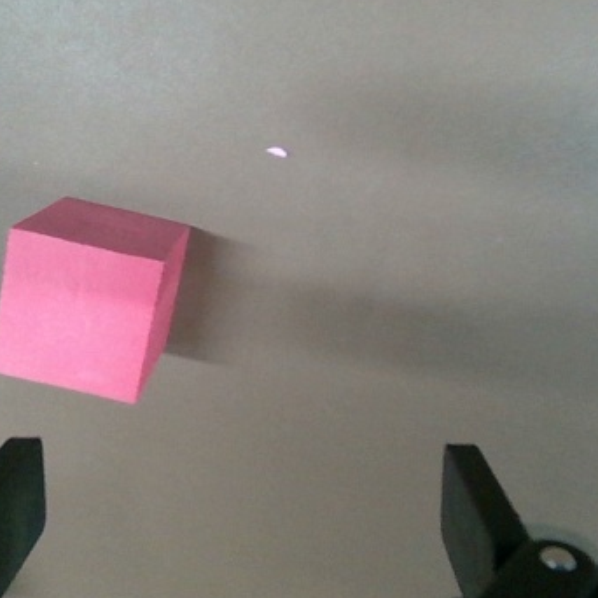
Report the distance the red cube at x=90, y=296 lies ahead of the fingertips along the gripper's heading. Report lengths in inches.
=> 3.7
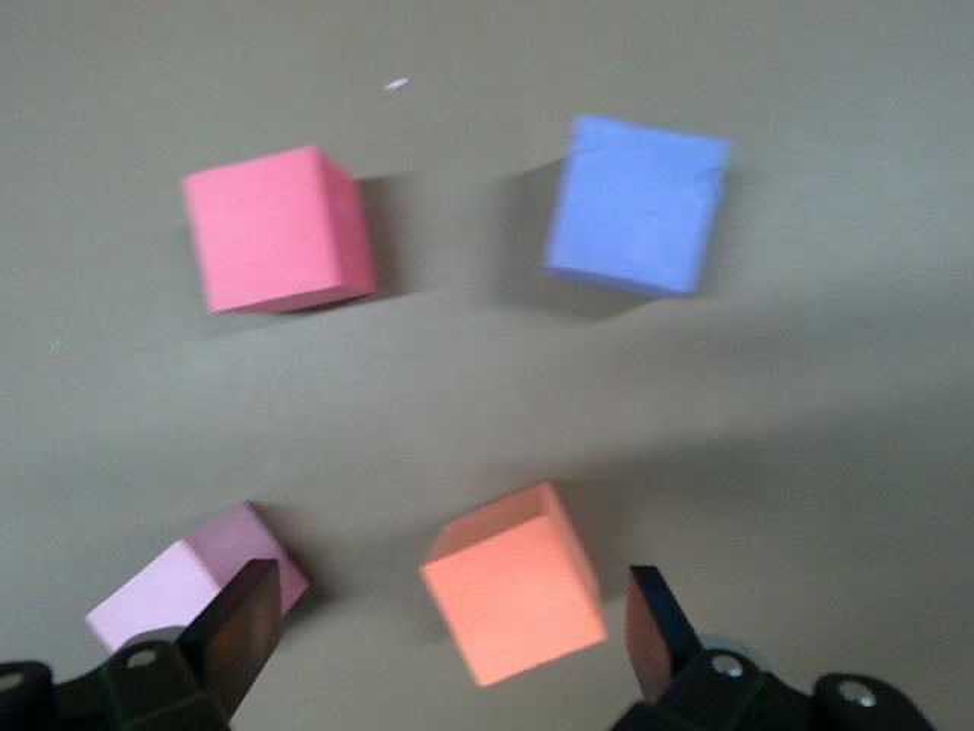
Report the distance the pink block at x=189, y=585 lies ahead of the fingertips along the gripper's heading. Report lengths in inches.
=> 3.8
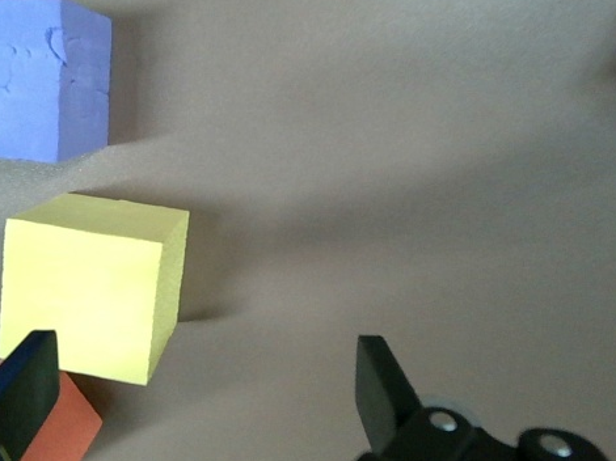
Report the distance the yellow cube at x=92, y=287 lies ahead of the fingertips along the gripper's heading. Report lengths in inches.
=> 1.5
